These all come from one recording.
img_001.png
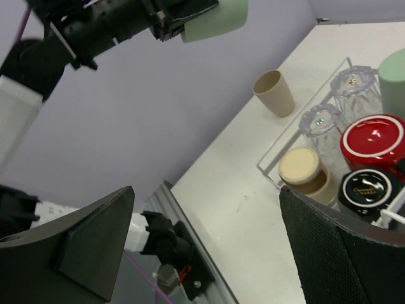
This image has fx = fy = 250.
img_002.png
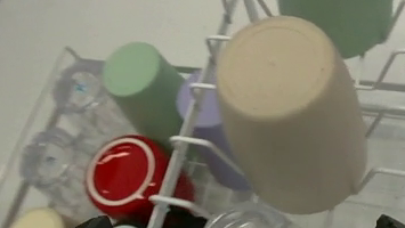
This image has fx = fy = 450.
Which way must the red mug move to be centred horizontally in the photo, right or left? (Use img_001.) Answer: Left.
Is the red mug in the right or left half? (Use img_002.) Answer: Left.
